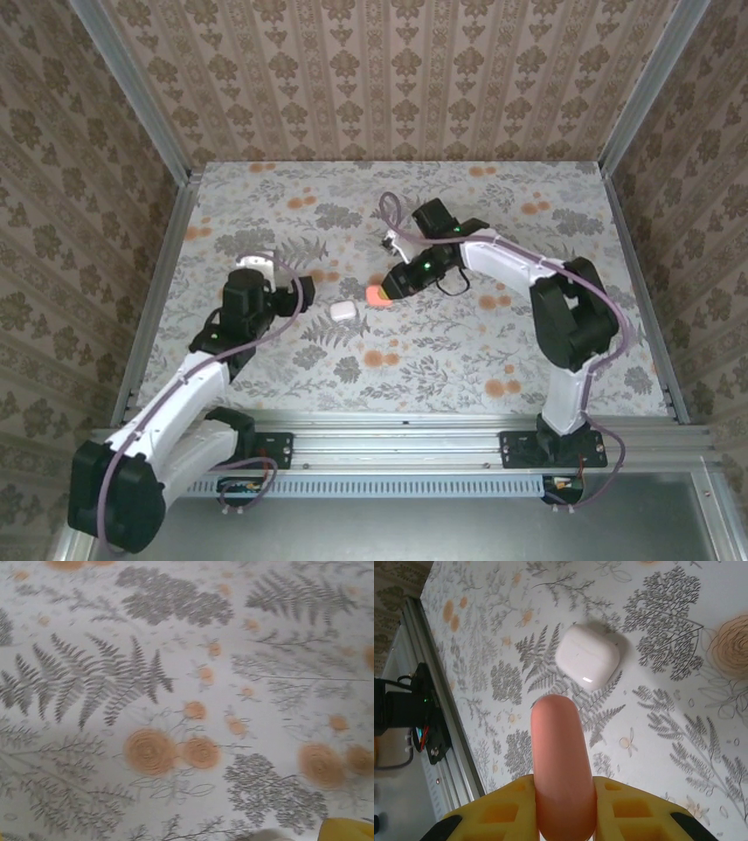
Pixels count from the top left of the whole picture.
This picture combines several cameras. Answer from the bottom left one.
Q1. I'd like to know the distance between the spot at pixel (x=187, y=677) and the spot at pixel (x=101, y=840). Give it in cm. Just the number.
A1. 16.0

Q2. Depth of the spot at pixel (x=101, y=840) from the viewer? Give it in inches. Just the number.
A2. 8.6

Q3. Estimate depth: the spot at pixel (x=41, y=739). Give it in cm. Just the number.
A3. 24.4

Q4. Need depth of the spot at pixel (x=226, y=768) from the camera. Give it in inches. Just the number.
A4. 10.8

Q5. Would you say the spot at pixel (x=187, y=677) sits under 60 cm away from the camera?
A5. Yes.

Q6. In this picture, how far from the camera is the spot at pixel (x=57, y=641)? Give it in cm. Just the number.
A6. 29.8

